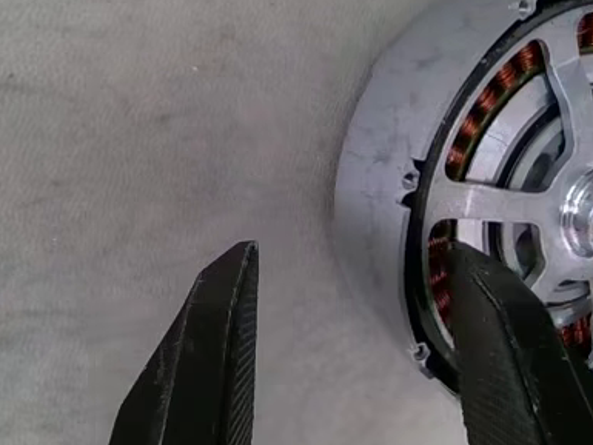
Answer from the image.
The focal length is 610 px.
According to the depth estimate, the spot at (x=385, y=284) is 11.5 centimeters from the camera.
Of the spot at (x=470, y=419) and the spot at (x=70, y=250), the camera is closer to the spot at (x=470, y=419).
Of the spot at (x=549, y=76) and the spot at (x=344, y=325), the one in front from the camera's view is the spot at (x=549, y=76).
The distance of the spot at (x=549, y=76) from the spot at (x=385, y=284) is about 5.1 centimeters.
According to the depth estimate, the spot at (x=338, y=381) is 15.3 centimeters from the camera.
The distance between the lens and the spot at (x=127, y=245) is 11.8 centimeters.
